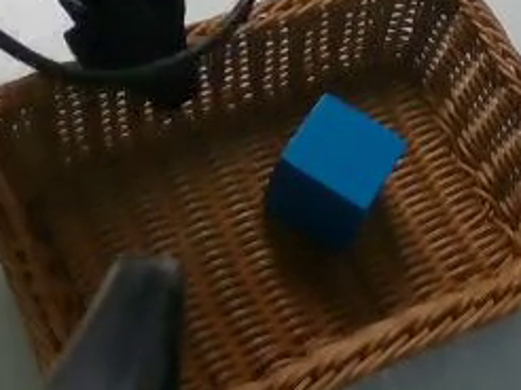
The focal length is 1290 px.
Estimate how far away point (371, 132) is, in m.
0.654
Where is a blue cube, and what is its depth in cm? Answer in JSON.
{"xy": [329, 179], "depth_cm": 63.4}
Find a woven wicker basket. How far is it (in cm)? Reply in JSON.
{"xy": [492, 221], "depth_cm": 70.2}
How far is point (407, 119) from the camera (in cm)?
73.3
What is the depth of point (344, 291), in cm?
66.3
